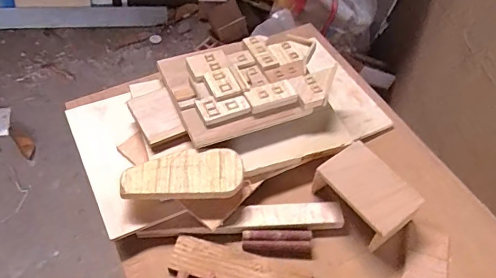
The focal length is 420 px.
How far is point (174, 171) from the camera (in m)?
0.600
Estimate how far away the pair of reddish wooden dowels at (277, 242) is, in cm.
60.3
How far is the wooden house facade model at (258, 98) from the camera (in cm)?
70.3
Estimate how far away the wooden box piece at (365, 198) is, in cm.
62.2
